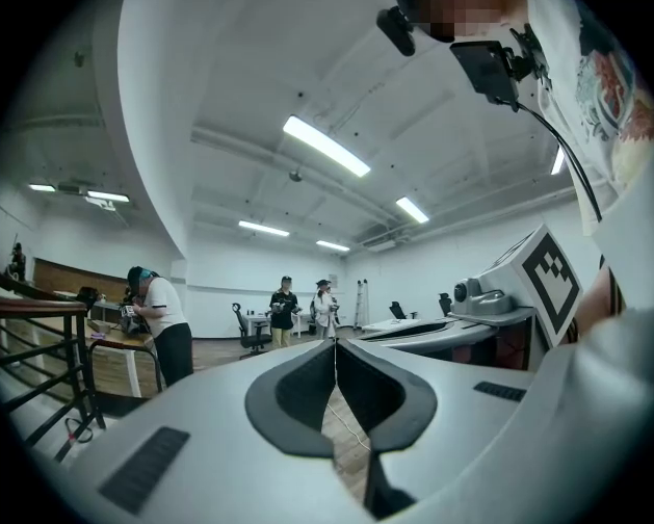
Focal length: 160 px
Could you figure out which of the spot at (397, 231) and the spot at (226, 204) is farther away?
The spot at (397, 231)

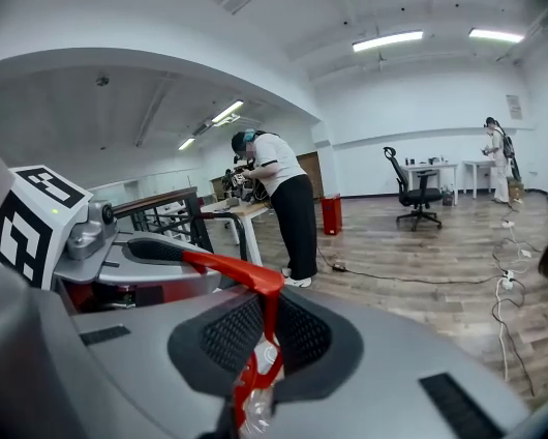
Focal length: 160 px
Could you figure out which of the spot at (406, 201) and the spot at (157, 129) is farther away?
The spot at (157, 129)

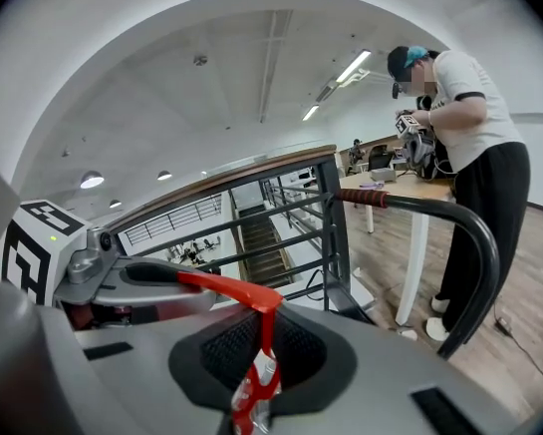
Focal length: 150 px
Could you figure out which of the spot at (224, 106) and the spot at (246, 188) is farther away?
The spot at (246, 188)

